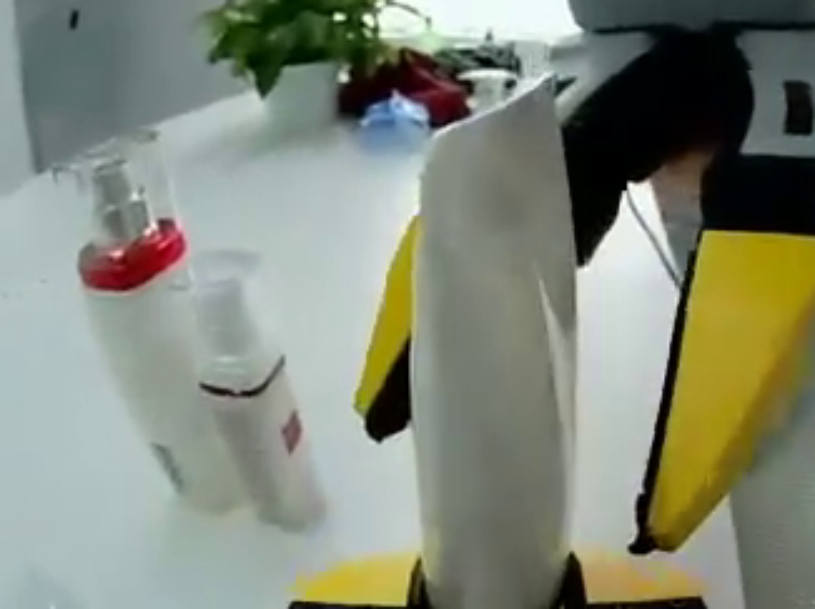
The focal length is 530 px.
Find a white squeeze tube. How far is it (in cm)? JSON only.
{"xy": [495, 254], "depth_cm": 7.0}
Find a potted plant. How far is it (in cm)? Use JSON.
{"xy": [289, 33], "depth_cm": 71.9}
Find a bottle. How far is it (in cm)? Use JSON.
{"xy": [244, 384], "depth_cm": 16.6}
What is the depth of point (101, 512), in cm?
20.4
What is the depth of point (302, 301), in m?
0.38
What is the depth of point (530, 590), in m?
0.09
